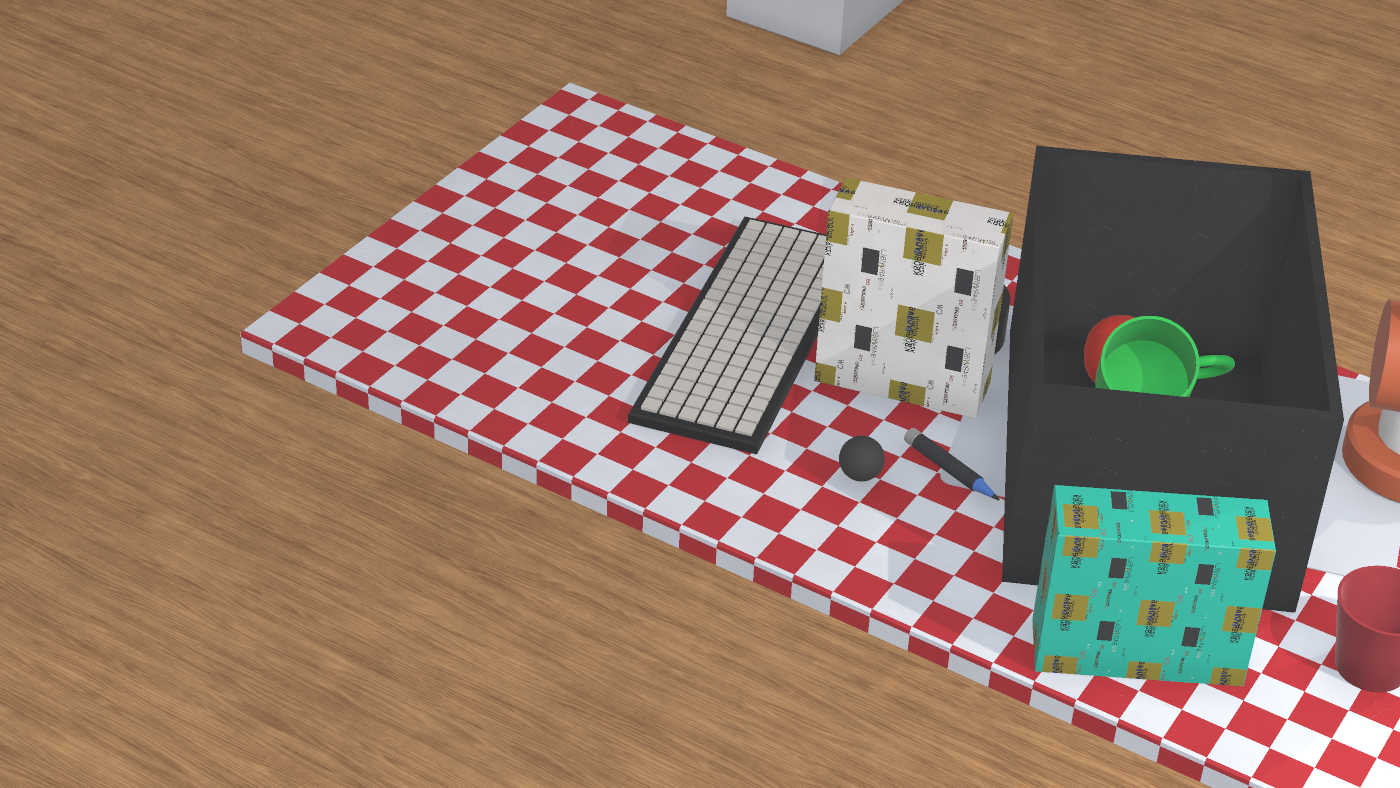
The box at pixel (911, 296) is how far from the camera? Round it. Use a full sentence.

Along the camera's viewing axis, the box at pixel (911, 296) is 2.4 metres out.

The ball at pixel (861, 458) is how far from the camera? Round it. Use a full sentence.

Along the camera's viewing axis, the ball at pixel (861, 458) is 2.3 metres out.

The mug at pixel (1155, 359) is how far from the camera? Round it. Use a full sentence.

Along the camera's viewing axis, the mug at pixel (1155, 359) is 2.4 metres out.

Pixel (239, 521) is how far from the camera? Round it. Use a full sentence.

Along the camera's viewing axis, pixel (239, 521) is 3.2 metres out.

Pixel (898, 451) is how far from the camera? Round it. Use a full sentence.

Along the camera's viewing axis, pixel (898, 451) is 2.4 metres out.

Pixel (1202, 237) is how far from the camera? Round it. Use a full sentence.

Along the camera's viewing axis, pixel (1202, 237) is 2.4 metres out.

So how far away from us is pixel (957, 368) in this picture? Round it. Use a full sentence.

Pixel (957, 368) has a depth from the camera of 2.4 metres.

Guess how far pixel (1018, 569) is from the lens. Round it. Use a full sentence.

The distance from the camera to pixel (1018, 569) is 2.2 metres.

